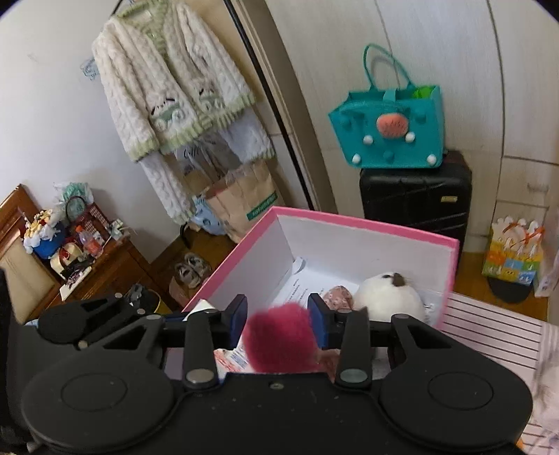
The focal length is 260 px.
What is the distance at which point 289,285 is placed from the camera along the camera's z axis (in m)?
0.349

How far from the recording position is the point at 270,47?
0.851m

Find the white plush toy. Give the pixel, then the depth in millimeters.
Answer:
(387, 296), 210 millimeters

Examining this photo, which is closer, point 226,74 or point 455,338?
point 455,338

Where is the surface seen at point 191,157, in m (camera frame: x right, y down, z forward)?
(-0.510, -0.507, 1.452)

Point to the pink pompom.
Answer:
(280, 335)

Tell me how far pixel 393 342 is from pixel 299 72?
3.081ft

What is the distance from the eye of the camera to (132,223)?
56.32 inches

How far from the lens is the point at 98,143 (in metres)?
1.138

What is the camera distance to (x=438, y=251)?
0.196 m

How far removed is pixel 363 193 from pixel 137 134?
784mm

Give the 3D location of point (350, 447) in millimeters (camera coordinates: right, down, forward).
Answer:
(13, 37, 35)

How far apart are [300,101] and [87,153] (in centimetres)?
115.8

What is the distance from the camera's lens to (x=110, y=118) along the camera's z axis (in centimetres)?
114.8

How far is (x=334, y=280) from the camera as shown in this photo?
0.328 metres

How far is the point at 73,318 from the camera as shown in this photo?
0.473ft

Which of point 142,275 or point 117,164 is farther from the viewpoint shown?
point 117,164

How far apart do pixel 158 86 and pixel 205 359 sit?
99.3cm

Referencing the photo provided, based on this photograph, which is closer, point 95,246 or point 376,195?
point 376,195
